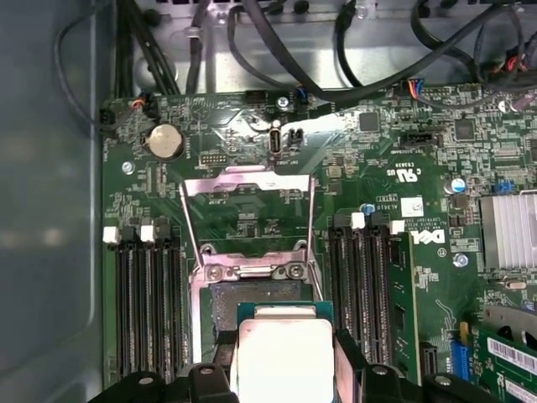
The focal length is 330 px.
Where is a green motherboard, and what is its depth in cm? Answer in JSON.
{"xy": [384, 157], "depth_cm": 20.0}
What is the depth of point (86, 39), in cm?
19.1
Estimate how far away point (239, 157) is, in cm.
20.0
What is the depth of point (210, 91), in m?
0.218
